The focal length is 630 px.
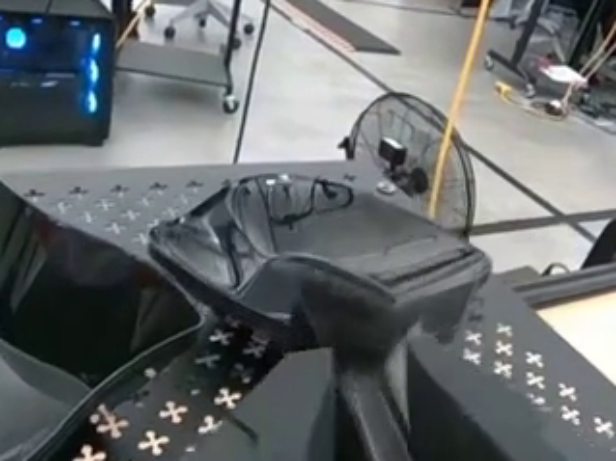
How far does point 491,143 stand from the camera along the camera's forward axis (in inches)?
131.27

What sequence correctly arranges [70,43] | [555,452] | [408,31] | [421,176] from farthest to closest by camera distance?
1. [408,31]
2. [70,43]
3. [421,176]
4. [555,452]

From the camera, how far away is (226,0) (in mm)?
3756

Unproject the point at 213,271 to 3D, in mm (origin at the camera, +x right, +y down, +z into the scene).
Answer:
(-27, 11, 175)

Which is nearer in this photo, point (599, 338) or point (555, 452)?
point (555, 452)

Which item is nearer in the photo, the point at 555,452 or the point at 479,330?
the point at 555,452

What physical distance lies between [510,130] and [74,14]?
2454 millimetres

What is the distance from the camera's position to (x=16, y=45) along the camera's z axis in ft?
6.712

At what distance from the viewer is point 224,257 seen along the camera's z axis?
180 mm

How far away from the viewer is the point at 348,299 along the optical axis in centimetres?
14.2

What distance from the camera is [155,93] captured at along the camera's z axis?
288.8cm

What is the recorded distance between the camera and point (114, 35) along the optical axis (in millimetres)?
2208

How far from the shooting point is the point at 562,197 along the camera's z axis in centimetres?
294.5

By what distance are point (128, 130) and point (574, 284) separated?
7.315ft

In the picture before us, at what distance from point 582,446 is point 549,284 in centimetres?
51.7

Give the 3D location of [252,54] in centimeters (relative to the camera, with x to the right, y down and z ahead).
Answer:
(-32.6, -101.4, 364.7)

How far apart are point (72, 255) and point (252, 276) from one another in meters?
0.046

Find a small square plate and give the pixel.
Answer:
(309,244)
